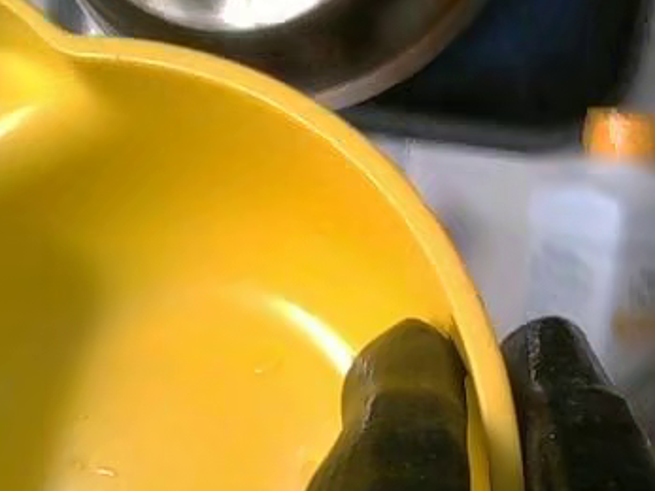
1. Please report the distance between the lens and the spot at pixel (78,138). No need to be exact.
5 inches
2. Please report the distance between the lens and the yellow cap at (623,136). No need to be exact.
15 inches
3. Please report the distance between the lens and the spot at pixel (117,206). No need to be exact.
5 inches
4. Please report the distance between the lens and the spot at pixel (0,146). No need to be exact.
5 inches
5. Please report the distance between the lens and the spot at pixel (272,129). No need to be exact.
4 inches
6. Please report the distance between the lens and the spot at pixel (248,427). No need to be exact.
5 inches
